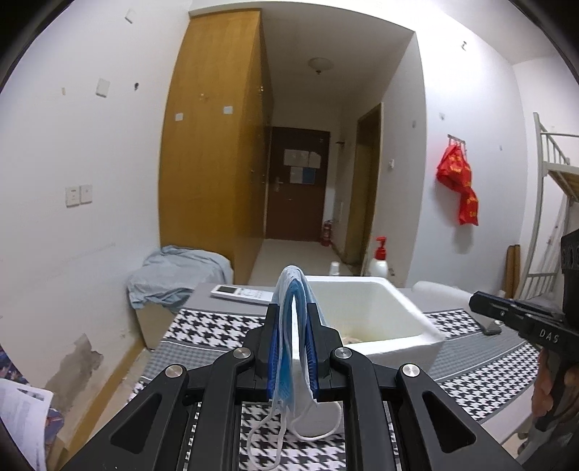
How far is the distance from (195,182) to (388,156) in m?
1.683

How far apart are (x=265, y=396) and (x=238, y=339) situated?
0.384 meters

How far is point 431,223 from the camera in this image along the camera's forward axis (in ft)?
4.515

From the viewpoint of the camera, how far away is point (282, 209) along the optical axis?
3.946 meters

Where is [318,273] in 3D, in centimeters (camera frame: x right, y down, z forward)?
(34.3, 25.7, 272.8)

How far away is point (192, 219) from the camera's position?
4.720 feet

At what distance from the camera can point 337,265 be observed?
50.7cm

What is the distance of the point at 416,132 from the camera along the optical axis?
1.315m

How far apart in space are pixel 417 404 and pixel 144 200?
1555mm

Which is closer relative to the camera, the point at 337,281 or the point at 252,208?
the point at 337,281

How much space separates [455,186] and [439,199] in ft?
0.568

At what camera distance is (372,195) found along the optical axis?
7.516 feet

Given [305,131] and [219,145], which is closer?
[219,145]

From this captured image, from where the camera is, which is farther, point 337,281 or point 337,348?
point 337,281

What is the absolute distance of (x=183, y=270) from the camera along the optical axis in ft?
3.993

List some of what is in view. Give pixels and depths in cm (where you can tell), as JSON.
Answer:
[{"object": "box", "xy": [398, 333], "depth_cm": 26.1}, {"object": "white remote", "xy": [242, 294], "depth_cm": 57.4}, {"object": "bunk bed", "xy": [554, 203]}, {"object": "grey cloth", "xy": [174, 275], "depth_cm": 115.9}]

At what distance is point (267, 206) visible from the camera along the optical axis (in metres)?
3.920

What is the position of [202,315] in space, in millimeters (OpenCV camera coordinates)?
(-207, 146, 478)
